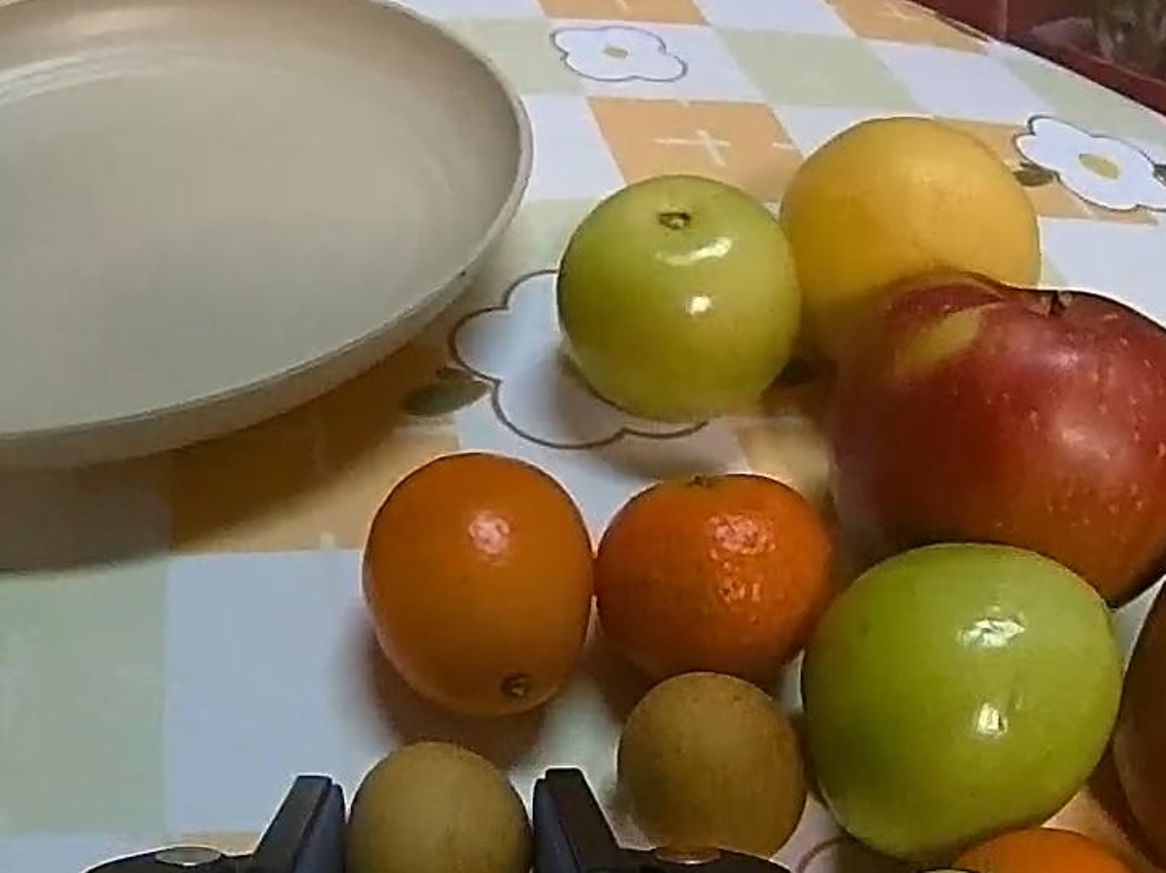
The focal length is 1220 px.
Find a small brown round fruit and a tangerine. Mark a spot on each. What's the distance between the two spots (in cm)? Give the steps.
Small brown round fruit: pixel (434, 815), depth ≈ 13.2 cm
Tangerine: pixel (479, 559), depth ≈ 17.2 cm
Gap in the image plane ≈ 2.8 cm
Depth gap = 17.2 − 13.2 = 4.0 cm
Distance = √(gap in the image plane² + depth gap²) = √(2.8² + 4.0²) = 4.9 cm
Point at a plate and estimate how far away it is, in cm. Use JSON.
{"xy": [101, 221], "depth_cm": 27.4}
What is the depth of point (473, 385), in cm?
24.4
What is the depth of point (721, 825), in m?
0.16
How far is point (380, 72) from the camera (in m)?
0.30
